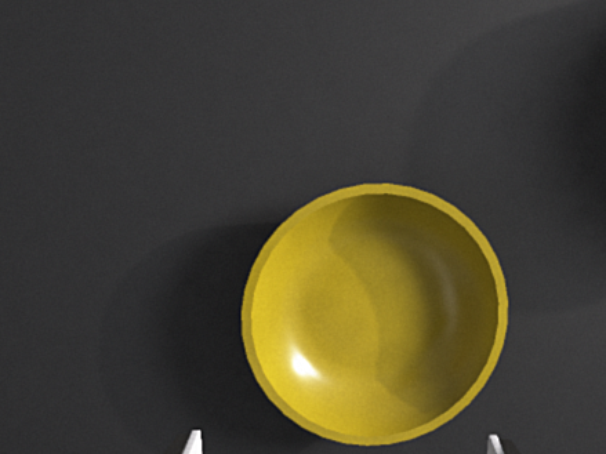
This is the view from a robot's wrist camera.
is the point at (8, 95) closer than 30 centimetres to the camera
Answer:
Yes
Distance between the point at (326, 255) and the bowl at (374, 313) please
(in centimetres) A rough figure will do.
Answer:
3 centimetres
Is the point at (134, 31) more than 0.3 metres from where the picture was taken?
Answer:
No
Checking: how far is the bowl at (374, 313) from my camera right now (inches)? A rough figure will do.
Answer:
8 inches
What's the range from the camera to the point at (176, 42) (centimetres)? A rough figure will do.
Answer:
20 centimetres
